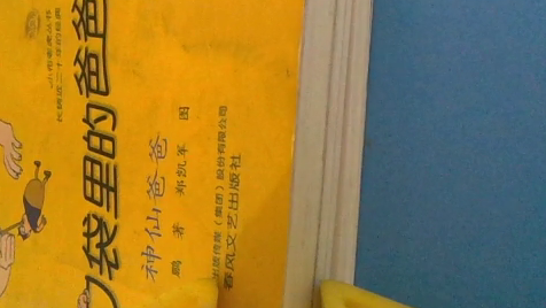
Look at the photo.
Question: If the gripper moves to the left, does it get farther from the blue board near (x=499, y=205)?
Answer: Yes.

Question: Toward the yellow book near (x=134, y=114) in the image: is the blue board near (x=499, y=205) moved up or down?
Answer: Up.

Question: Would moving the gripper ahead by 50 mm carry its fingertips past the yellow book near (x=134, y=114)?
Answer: Yes.

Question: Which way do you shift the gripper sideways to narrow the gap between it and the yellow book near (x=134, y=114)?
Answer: Left.

